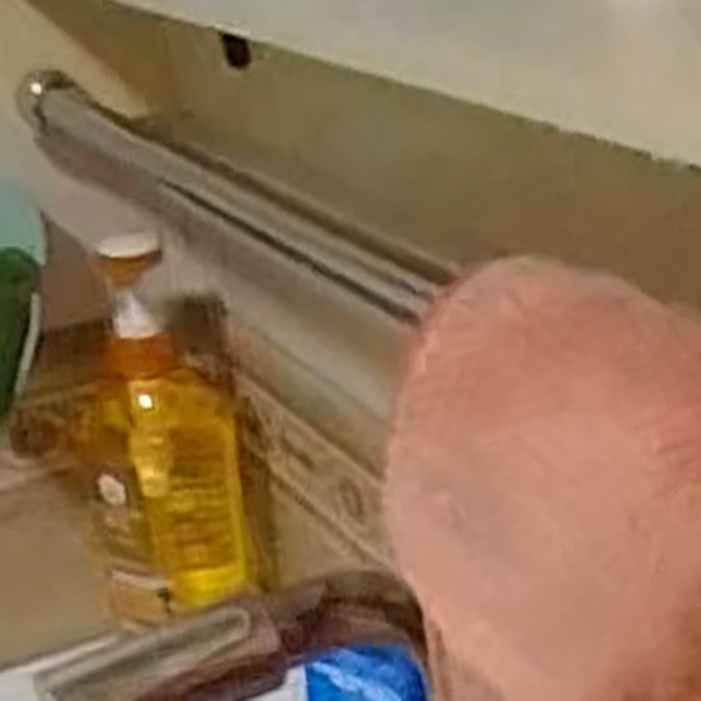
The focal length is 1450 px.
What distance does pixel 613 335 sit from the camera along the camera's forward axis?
0.30 metres

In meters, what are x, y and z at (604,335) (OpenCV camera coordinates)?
(0.053, -0.003, 0.304)

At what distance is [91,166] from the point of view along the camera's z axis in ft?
2.50

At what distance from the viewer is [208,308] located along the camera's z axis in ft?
2.62

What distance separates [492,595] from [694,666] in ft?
0.36

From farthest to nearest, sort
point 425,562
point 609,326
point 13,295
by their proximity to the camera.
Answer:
1. point 13,295
2. point 425,562
3. point 609,326

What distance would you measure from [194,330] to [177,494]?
0.09m

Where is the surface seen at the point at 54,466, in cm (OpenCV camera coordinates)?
(-16.6, 6.5, 80.6)

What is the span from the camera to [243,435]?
799 millimetres

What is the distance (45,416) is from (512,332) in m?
0.51

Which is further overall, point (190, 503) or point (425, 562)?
point (190, 503)

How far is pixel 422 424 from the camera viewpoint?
0.34 m

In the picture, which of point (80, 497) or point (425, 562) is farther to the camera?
point (80, 497)

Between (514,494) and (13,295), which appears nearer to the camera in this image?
(514,494)

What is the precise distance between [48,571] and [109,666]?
0.45 m

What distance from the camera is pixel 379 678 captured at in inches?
22.29

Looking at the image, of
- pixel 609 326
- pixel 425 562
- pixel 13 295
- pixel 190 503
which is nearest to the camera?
pixel 609 326

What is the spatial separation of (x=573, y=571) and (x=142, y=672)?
14.2cm

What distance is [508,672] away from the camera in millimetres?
328

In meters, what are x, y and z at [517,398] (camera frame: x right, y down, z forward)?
(0.036, 0.010, 0.314)

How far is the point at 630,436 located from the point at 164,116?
50.8 cm

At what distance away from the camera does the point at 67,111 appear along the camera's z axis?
673 millimetres

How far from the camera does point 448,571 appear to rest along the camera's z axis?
0.35 meters
